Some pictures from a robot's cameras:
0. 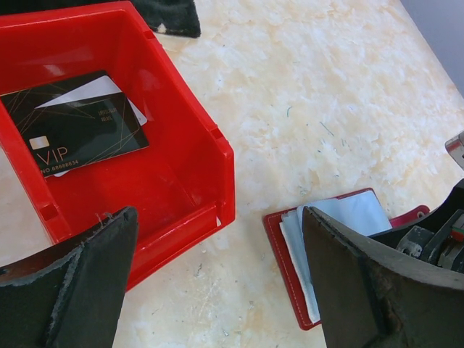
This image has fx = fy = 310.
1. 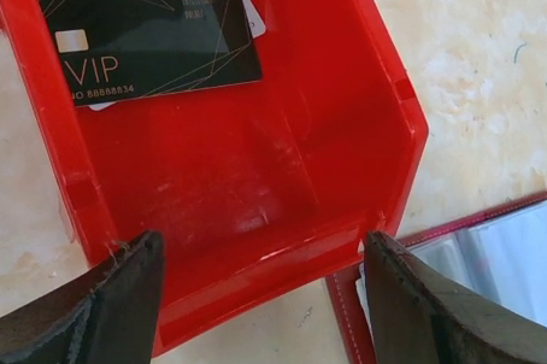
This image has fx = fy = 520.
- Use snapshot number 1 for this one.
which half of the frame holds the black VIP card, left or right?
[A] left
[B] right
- A
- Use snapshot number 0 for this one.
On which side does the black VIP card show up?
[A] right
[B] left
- B
